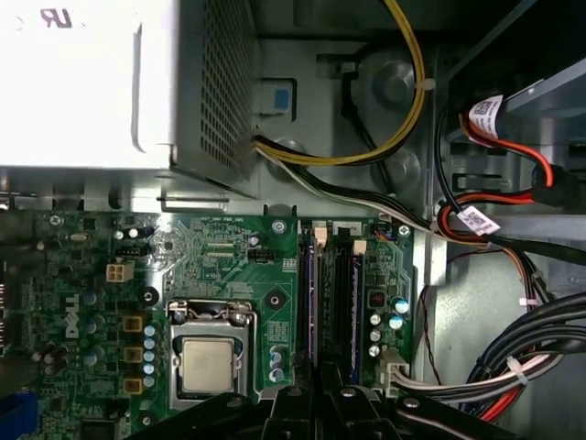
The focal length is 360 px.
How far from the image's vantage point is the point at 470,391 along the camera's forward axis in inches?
6.38

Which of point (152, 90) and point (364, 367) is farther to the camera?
point (364, 367)

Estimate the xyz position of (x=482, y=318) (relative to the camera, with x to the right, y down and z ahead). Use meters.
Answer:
(0.120, 0.059, 0.226)

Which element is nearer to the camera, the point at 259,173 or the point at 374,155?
the point at 374,155

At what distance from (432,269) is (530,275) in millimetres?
52

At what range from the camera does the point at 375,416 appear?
90 millimetres

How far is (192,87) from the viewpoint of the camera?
81 mm

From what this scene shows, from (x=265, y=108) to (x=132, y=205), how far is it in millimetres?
99

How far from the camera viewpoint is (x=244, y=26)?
0.501ft

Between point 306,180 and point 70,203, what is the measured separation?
144 mm

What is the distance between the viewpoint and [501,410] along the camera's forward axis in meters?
0.161

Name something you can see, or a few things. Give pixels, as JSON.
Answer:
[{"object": "ram", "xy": [311, 294]}]

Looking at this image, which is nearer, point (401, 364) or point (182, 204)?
point (401, 364)

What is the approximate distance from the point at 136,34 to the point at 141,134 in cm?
1.9

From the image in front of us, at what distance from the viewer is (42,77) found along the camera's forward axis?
0.070 m

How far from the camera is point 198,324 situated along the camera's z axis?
0.682 feet

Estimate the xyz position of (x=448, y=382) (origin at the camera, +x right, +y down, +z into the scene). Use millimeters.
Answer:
(98, 99, 226)

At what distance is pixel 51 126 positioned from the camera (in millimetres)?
71
